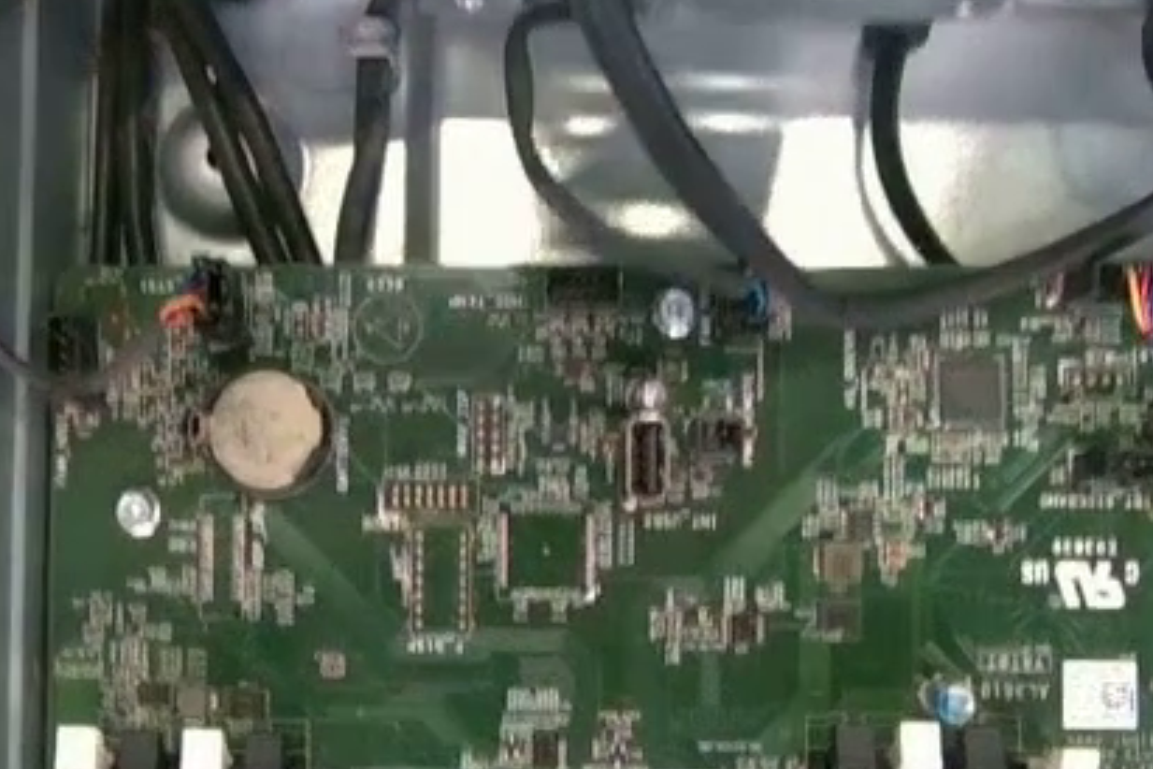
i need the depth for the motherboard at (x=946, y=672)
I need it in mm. 192
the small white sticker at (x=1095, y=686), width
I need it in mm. 13
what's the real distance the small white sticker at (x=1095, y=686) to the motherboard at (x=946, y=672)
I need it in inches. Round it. 1
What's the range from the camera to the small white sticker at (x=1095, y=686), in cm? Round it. 19
